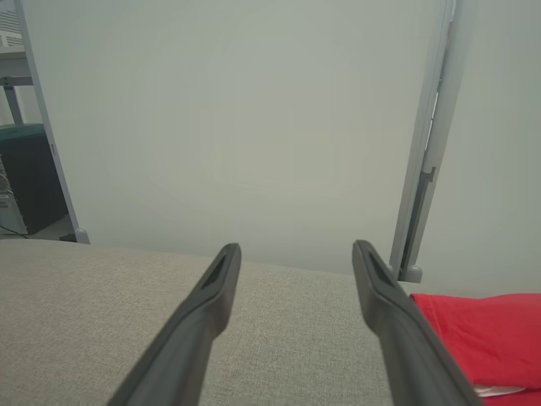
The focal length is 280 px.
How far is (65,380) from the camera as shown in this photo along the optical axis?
0.277 meters

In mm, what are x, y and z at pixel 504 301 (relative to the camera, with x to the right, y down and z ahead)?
(255, 107, 272)

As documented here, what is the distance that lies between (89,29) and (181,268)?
648 millimetres

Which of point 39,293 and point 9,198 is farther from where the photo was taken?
point 9,198

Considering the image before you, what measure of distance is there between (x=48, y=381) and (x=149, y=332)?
0.101 m

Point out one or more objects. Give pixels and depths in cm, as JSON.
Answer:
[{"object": "dark cabinet", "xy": [17, 180], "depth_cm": 128.6}]

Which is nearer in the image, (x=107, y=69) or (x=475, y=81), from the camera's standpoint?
(x=475, y=81)

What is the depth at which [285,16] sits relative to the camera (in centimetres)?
60.8

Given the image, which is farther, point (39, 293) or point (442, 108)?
point (442, 108)

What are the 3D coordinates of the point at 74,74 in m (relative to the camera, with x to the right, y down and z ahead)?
(-0.508, -0.333, 0.774)

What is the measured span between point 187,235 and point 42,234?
101.9cm

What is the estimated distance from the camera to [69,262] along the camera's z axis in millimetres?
520

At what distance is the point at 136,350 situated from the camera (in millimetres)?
309

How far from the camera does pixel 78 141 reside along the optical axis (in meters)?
0.837

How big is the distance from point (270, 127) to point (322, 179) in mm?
177

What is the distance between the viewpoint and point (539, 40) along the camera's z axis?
0.505 metres

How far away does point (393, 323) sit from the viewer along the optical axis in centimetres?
6.9

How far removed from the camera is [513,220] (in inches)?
23.97
